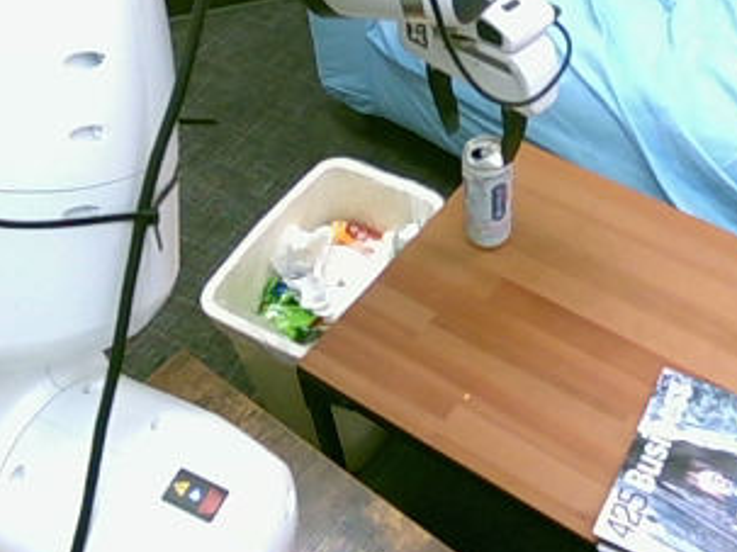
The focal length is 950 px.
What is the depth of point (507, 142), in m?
1.01
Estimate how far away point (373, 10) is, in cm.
81.5
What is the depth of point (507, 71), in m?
0.93
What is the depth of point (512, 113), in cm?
97.5
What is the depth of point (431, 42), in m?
1.00
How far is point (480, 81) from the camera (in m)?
0.97
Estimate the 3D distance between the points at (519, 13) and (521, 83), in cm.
6.7
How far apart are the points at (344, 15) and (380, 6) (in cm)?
4.4
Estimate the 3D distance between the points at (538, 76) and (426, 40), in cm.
15.2
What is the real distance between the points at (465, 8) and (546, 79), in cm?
15.6
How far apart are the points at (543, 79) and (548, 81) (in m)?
0.009
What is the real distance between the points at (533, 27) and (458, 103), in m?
0.20
